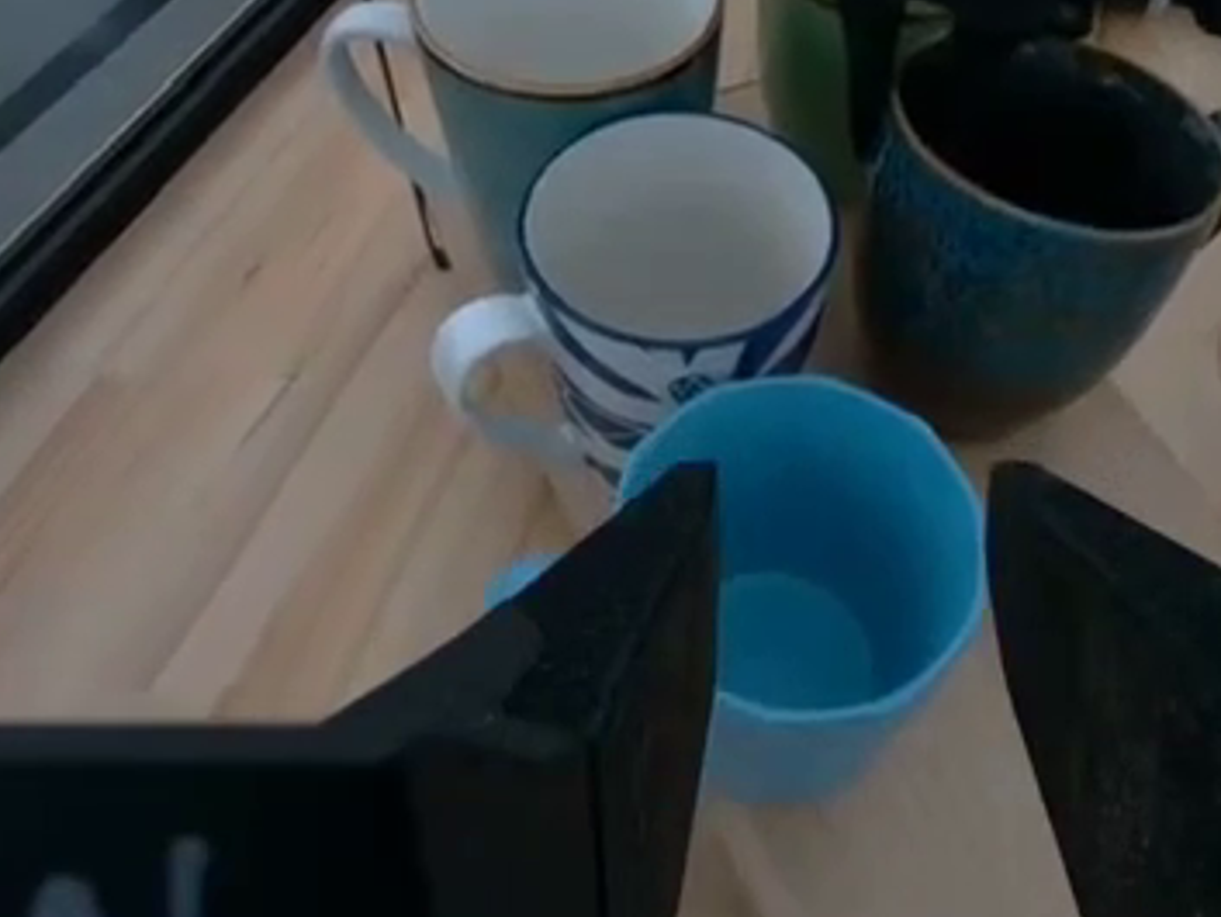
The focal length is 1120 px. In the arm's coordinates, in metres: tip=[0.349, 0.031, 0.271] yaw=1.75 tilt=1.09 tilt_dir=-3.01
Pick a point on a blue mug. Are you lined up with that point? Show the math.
Blue mug: at (797, 576)
Spot straight below the gripper: below the image
Offset right in the image ~ 0.013 m
Offset up in the image ~ 0.113 m
Image right, in the arm's axes = (cos(yaw), sin(yaw)) = (cos(1.75), sin(1.75)) = (-0.178, 0.984)
Image up, in the arm's axes = (-sin(yaw), cos(yaw)) = (-0.984, -0.178)
Move = offset right * image right + offset up * image up = 0.013 * (-0.178, 0.984) + 0.113 * (-0.984, -0.178) = (-0.114, -0.007) m
New position = tip + move = (0.349, 0.031) + (-0.114, -0.007) = (0.235, 0.024) m
Length of the move = sqrt((-0.114)**2 + (-0.007)**2) = 0.114 m
Lined up (within 0.02 m)? 0.114 >= 0.02, so no
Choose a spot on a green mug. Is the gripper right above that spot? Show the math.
Green mug: at (804, 25)
Spot straight below the gripper: below the image
Offset right in the image ~ 0.009 m
Offset up in the image ~ 0.266 m
Image right, in the arm's axes = (cos(yaw), sin(yaw)) = (cos(1.75), sin(1.75)) = (-0.178, 0.984)
Image up, in the arm's axes = (-sin(yaw), cos(yaw)) = (-0.984, -0.178)
Move = offset right * image right + offset up * image up = 0.009 * (-0.178, 0.984) + 0.266 * (-0.984, -0.178) = (-0.263, -0.038) m
New position = tip + move = (0.349, 0.031) + (-0.263, -0.038) = (0.086, -0.007) m
Length of the move = sqrt((-0.263)**2 + (-0.038)**2) = 0.266 m
Lined up (within 0.02 m)? 0.266 >= 0.02, so no
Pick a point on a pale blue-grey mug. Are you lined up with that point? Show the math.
Pale blue-grey mug: at (562, 43)
Spot straight below the gripper: below the image
Offset right in the image ~ -0.062 m
Offset up in the image ~ 0.212 m
Image right, in the arm's axes = (cos(yaw), sin(yaw)) = (cos(1.75), sin(1.75)) = (-0.178, 0.984)
Image up, in the arm's axes = (-sin(yaw), cos(yaw)) = (-0.984, -0.178)
Move = offset right * image right + offset up * image up = -0.062 * (-0.178, 0.984) + 0.212 * (-0.984, -0.178) = (-0.198, -0.099) m
New position = tip + move = (0.349, 0.031) + (-0.198, -0.099) = (0.151, -0.068) m
Length of the move = sqrt((-0.198)**2 + (-0.099)**2) = 0.221 m
Lined up (within 0.02 m)? 0.221 >= 0.02, so no
